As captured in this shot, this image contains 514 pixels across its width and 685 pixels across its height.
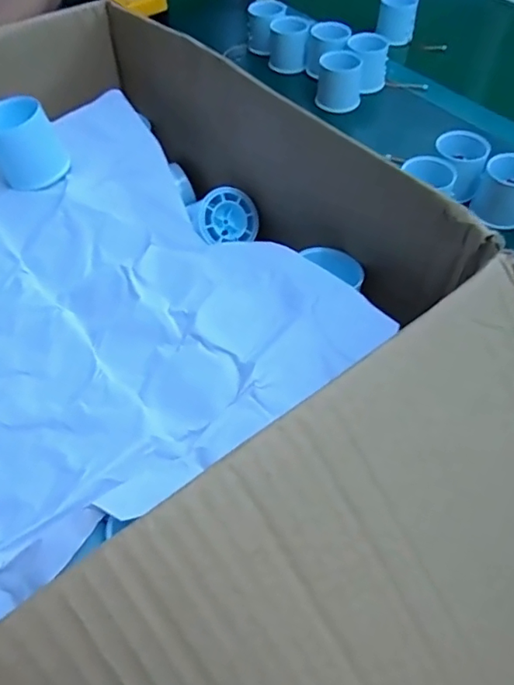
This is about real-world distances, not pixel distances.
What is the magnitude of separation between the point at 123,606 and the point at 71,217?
310mm

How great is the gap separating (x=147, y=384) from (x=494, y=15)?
1304 millimetres

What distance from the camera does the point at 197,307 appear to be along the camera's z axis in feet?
1.13

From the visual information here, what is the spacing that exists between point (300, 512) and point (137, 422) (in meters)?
0.13

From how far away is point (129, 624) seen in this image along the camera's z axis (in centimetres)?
17.2

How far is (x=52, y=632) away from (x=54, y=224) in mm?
311

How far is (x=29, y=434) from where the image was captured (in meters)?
0.31

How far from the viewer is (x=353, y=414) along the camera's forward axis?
214 millimetres

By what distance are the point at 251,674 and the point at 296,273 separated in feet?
0.80

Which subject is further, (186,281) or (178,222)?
(178,222)

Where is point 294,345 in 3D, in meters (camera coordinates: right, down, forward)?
(0.023, 0.002, 0.321)

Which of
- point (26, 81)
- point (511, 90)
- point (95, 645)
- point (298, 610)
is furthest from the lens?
point (511, 90)

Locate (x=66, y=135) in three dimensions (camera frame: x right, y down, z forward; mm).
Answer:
(-167, -182, 454)

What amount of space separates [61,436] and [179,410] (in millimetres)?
70

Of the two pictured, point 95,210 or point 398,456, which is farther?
point 95,210

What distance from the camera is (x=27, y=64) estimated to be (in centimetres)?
45.5

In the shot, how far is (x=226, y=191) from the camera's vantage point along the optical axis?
44.4 cm

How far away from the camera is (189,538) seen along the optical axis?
18.4 cm

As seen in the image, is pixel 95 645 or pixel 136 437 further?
pixel 136 437

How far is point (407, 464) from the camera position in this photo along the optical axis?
0.730 ft

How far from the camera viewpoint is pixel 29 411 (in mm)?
319

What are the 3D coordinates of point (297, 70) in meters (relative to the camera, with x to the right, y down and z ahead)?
(0.055, -0.366, 0.695)

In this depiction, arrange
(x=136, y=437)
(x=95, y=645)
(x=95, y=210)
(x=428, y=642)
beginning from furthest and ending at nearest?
(x=95, y=210), (x=136, y=437), (x=428, y=642), (x=95, y=645)
